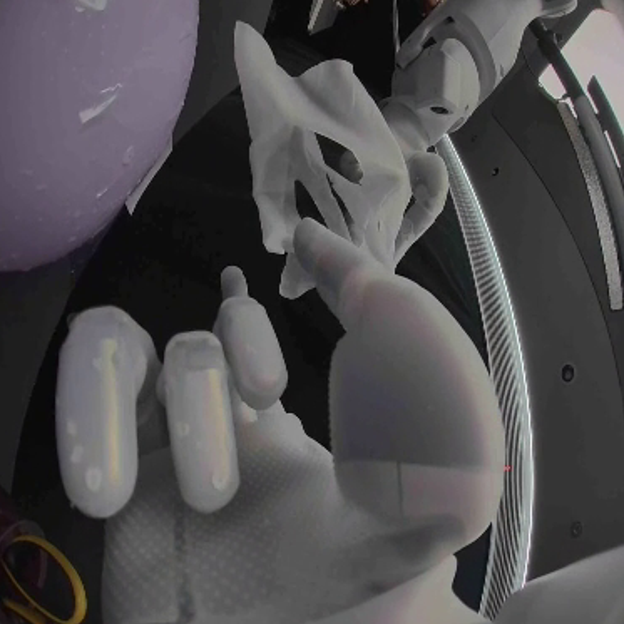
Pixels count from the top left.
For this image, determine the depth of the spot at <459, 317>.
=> Approx. 102.5 centimeters
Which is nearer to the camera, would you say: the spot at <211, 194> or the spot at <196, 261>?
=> The spot at <196, 261>
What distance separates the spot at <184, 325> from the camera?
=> Approx. 51.1 centimeters
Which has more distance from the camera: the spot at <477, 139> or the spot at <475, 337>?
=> The spot at <477, 139>
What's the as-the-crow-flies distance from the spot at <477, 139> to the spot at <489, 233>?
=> Approx. 83.6 centimeters
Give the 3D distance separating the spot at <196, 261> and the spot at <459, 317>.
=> Approx. 118.0 centimeters
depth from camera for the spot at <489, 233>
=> Approx. 133.9 centimeters
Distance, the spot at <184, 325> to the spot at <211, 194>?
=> Approx. 37.4 centimeters
